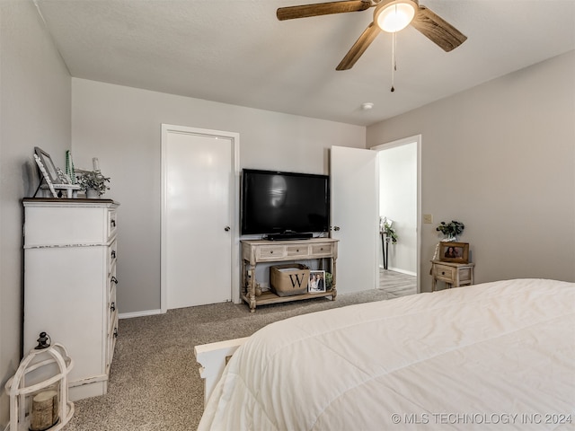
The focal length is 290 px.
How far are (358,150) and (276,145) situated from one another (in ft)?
3.88

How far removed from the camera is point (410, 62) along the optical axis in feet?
8.25

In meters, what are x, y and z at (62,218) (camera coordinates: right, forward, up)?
(-1.32, 1.69, -0.02)

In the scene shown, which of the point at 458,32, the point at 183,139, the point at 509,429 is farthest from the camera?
the point at 183,139

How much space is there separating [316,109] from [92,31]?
2.43 m

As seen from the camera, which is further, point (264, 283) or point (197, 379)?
point (264, 283)

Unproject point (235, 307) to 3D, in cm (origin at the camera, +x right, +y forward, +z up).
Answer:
(-61, 342, -109)

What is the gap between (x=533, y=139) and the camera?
2533mm

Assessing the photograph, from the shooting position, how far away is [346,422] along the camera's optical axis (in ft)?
2.02

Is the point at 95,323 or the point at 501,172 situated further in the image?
the point at 501,172

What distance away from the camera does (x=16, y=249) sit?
1544mm

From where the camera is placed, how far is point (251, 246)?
3.25 m

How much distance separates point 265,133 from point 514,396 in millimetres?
3548

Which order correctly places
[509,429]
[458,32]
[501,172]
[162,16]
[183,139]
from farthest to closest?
[183,139] → [501,172] → [162,16] → [458,32] → [509,429]

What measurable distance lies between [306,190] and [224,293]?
168 centimetres

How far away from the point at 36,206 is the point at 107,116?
5.65 feet

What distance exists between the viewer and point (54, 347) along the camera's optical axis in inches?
64.1

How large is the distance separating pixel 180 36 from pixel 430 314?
244 cm

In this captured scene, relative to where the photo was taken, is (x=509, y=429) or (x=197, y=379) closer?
(x=509, y=429)

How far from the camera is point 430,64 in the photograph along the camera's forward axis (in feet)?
8.35

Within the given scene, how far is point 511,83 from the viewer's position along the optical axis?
268 cm

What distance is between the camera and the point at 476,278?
2.99 m

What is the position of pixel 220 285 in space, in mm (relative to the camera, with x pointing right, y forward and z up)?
(-831, 3572, -864)
